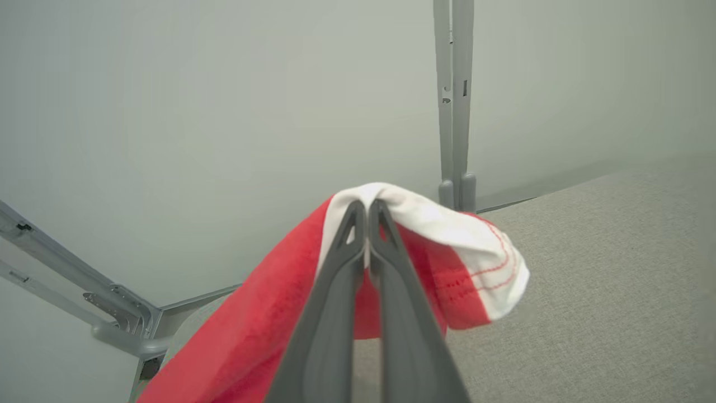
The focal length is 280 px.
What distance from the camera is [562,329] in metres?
0.313

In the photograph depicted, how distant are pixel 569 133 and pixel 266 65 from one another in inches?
30.47

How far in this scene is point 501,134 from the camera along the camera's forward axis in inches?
27.07

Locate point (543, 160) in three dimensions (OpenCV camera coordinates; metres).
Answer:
(0.529, -0.092, 0.765)

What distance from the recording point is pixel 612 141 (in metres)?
0.760

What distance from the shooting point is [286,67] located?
0.503 metres

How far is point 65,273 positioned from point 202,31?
67.0cm

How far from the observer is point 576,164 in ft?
2.607

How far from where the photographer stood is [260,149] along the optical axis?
591 mm

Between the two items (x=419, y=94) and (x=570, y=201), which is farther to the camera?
(x=419, y=94)

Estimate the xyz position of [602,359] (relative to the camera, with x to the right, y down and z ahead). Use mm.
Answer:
(267, 181, 282)

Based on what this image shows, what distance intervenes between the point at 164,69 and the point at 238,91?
0.124 m

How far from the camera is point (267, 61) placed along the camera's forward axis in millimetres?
491

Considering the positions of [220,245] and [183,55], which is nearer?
[183,55]

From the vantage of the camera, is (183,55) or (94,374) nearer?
(183,55)

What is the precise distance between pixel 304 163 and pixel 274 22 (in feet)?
0.928

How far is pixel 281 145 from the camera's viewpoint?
1.956 ft

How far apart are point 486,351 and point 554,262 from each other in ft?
0.545

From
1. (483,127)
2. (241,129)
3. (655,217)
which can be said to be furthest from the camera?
(483,127)

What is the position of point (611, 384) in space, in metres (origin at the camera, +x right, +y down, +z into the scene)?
(0.264, 0.199, 0.265)

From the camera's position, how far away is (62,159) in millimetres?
518

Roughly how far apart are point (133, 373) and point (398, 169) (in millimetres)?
892

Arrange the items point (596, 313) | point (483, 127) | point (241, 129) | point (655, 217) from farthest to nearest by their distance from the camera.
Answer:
point (483, 127), point (241, 129), point (655, 217), point (596, 313)
